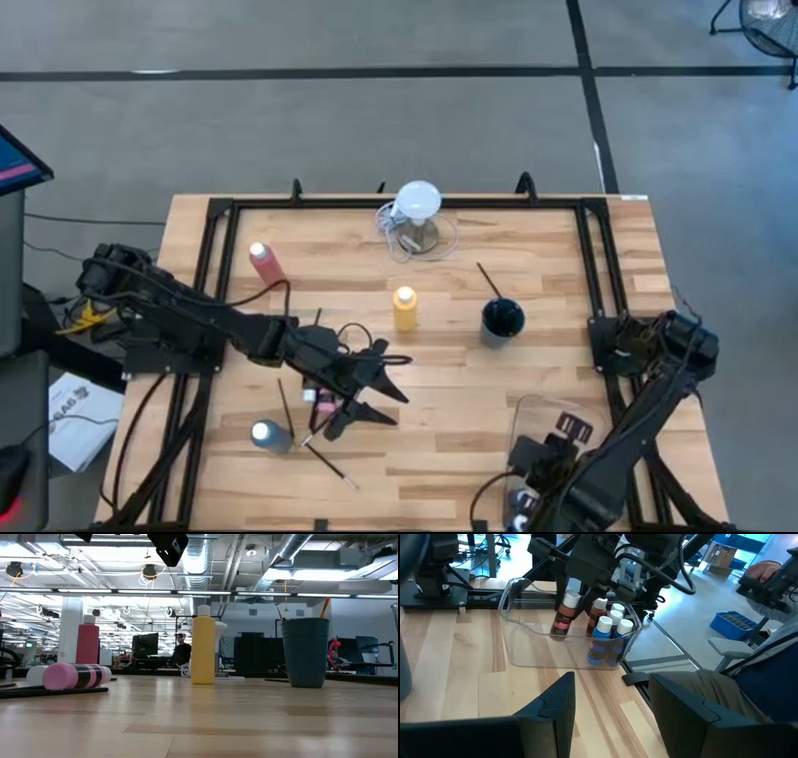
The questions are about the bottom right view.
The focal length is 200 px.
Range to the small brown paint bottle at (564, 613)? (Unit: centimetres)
35.5
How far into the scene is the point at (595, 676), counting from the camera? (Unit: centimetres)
40.3
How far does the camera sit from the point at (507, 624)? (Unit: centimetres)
32.0
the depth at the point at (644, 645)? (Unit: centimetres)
205.6
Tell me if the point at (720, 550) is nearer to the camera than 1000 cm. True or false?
true
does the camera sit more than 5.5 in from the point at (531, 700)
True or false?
true
